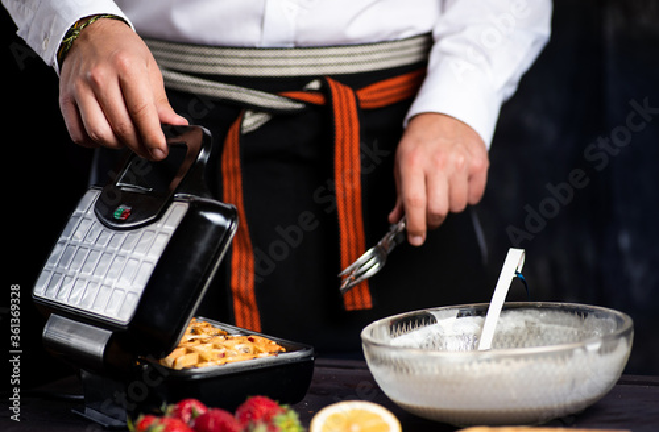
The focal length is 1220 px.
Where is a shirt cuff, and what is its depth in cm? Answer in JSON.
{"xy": [460, 96], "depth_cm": 149.8}
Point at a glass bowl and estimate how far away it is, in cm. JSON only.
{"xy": [506, 372], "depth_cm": 100.3}
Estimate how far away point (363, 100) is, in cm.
148.4
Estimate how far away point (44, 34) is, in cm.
135.5
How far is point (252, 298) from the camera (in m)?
1.453
